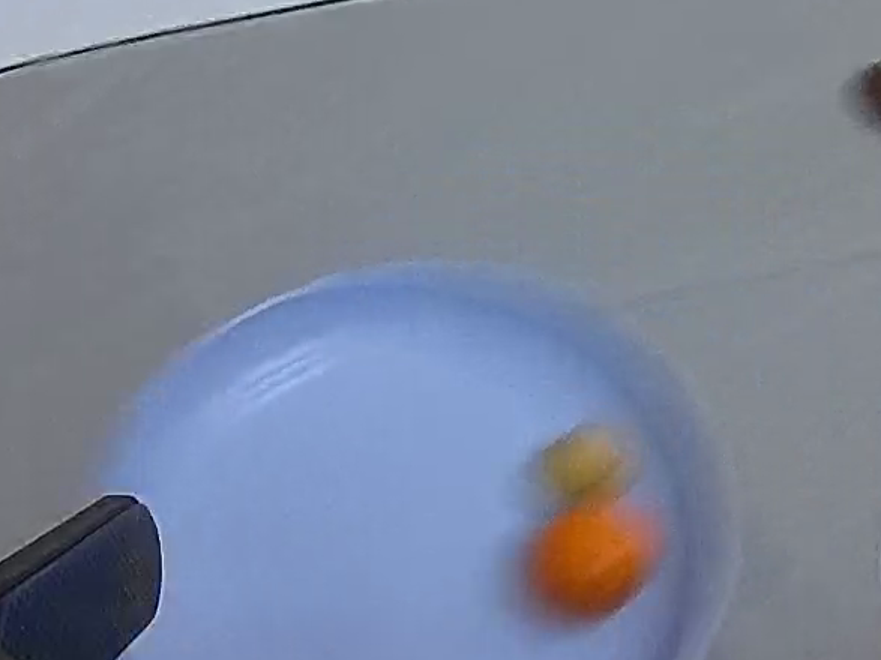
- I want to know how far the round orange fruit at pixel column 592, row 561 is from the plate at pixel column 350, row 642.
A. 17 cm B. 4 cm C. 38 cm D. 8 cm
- D
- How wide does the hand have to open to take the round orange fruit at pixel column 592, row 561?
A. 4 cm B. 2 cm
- A
